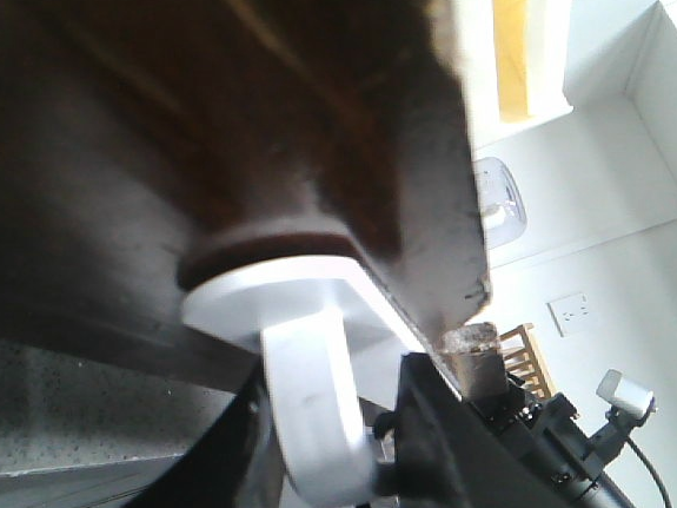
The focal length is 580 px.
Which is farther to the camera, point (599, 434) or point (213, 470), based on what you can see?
point (599, 434)

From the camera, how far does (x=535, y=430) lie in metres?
0.45

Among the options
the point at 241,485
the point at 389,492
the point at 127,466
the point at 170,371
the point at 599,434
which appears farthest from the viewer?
the point at 599,434

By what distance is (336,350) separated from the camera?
0.318 feet

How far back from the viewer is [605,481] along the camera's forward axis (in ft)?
1.48

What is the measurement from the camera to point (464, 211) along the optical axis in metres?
0.10

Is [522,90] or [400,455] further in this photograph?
[522,90]

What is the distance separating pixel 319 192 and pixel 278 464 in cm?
4.6

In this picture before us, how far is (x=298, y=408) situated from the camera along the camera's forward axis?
0.09 m

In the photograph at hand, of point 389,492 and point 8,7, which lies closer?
point 8,7

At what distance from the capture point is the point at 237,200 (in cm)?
7.3

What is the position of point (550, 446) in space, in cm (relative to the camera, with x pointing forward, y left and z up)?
(45.2, -16.2, -14.6)

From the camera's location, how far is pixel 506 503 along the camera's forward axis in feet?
0.23

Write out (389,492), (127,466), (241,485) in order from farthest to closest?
(127,466), (389,492), (241,485)

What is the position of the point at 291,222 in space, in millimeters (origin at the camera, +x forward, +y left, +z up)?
(81, 7, 4)

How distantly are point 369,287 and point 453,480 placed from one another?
34 mm

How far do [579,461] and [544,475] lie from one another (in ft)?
0.10

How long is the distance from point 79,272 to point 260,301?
25 millimetres

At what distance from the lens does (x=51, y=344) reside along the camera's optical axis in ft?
0.32

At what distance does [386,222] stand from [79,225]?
0.04 m

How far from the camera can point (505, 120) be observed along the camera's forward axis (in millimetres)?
369

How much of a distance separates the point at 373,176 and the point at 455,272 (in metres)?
0.05

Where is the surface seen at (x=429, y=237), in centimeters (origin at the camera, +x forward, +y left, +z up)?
(10.0, -1.6, 0.3)
